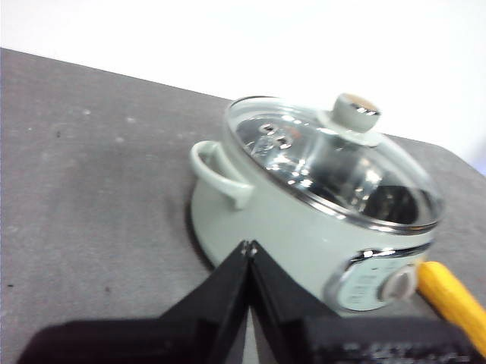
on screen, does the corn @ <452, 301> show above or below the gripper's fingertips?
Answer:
In the camera image, the corn @ <452, 301> is below the gripper's fingertips.
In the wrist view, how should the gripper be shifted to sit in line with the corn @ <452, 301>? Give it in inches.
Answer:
That's 9.6 inches right and 8.1 inches down.
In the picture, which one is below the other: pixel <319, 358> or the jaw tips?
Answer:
Pixel <319, 358> appears below the jaw tips in the picture.
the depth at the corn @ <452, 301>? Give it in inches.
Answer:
Estimated at 16.2 inches.
